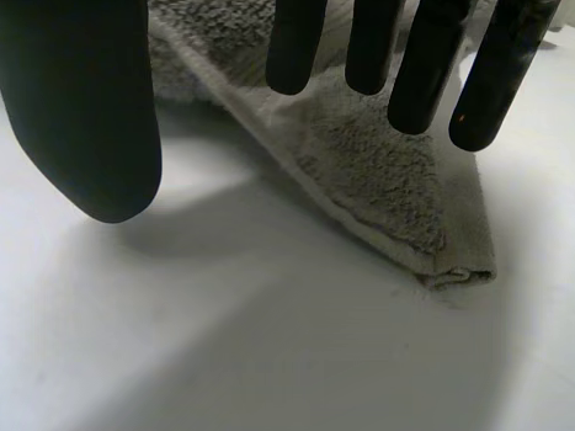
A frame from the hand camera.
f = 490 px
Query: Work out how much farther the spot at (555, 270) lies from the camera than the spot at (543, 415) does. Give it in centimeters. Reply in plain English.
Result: From the camera, the spot at (555, 270) is more distant than the spot at (543, 415) by 5.1 cm.
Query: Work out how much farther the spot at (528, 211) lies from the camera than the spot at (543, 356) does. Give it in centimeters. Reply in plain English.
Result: From the camera, the spot at (528, 211) is more distant than the spot at (543, 356) by 6.0 cm.
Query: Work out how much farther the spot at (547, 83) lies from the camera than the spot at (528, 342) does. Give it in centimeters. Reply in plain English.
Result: From the camera, the spot at (547, 83) is more distant than the spot at (528, 342) by 16.9 cm.
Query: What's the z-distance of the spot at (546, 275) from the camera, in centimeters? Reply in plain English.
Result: In camera coordinates, the spot at (546, 275) has a depth of 24.1 cm.
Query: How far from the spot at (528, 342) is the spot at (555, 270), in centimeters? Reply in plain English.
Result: The Euclidean distance from the spot at (555, 270) to the spot at (528, 342) measures 5.1 cm.
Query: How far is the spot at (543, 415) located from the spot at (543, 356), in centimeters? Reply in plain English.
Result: As the crow flies, the spot at (543, 415) to the spot at (543, 356) is 2.7 cm.
